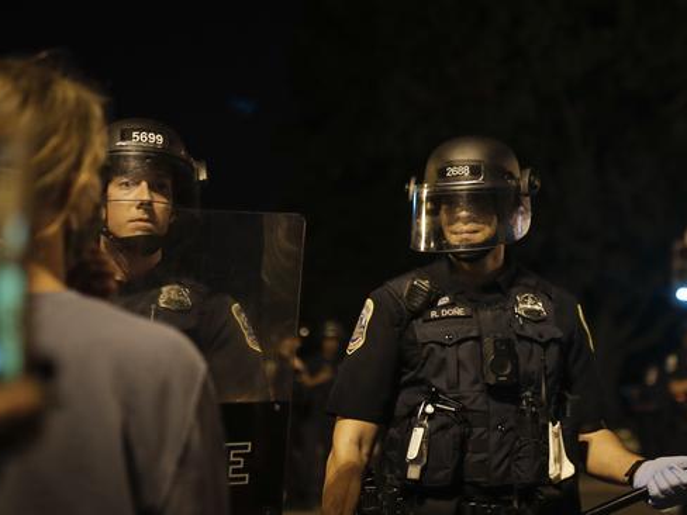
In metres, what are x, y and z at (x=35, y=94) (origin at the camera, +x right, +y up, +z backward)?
(-0.44, 0.23, -2.08)

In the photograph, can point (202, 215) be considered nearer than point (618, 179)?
Yes

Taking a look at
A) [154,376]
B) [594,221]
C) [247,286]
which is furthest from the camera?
[594,221]

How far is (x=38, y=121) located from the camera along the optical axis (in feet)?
6.72

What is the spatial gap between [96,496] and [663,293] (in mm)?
33741

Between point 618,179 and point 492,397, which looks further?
point 618,179

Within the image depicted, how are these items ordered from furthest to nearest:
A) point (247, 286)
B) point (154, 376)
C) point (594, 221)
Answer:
1. point (594, 221)
2. point (247, 286)
3. point (154, 376)

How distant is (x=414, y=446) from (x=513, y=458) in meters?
0.33

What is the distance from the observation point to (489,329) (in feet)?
16.8

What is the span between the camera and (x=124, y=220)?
4.77 metres

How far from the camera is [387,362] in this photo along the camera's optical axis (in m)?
5.04

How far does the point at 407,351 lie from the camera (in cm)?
511

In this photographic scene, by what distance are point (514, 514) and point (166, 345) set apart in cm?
303

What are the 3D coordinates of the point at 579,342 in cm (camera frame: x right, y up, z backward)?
(82, -30, -513)

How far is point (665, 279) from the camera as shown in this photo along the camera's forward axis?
3329cm

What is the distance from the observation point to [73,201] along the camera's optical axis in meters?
2.09

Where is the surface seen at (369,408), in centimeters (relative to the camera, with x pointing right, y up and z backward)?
(9, -52, -503)

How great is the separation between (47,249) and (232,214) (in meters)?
2.51

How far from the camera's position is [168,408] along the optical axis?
2.04 metres

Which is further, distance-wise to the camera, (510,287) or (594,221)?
(594,221)

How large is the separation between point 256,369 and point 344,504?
79 cm

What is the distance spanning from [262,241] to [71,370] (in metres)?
2.66

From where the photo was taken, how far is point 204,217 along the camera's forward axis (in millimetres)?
4618
